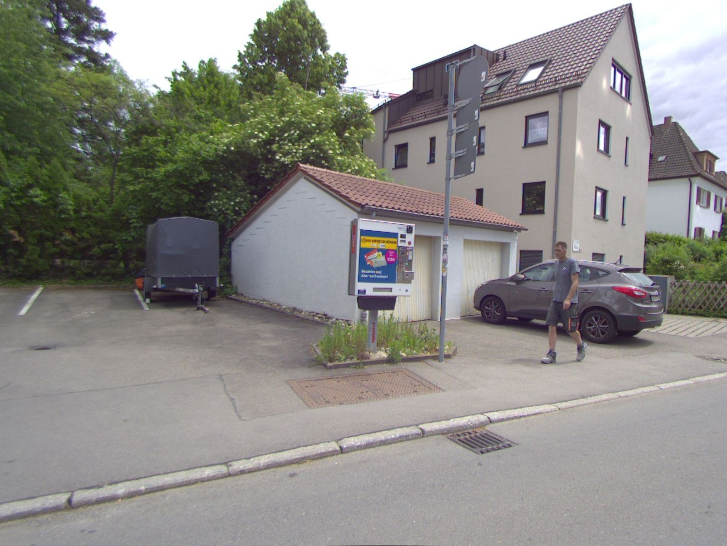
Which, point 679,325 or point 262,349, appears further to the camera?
point 679,325

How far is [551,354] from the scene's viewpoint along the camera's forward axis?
7.40 meters

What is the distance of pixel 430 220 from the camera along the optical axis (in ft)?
35.8

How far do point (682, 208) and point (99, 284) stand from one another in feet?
121

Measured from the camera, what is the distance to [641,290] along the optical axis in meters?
8.92

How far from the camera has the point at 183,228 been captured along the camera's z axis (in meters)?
10.8

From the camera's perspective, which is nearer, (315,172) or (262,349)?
(262,349)

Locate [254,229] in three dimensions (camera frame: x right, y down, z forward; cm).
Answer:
(-298, -116, 1245)

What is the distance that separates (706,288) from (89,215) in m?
19.7

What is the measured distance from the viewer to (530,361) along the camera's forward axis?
696 centimetres

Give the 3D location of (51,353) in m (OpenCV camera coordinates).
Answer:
(-4.26, 1.06, 6.32)

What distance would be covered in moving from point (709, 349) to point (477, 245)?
5991 millimetres

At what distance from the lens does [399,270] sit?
6.35m

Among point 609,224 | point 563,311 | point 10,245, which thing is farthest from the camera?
point 609,224

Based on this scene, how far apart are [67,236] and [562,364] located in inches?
531

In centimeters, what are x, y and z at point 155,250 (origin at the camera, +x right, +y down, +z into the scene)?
(-478, -50, 1057)

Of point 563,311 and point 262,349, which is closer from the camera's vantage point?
point 262,349

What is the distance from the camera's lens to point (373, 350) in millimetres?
6592

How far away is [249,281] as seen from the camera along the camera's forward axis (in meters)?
12.7

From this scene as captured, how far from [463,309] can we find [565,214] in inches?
312

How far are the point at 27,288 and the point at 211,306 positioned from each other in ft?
18.4

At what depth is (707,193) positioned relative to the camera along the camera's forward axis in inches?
1360

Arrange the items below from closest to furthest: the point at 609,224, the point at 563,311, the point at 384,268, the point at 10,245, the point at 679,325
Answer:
the point at 384,268, the point at 563,311, the point at 679,325, the point at 10,245, the point at 609,224
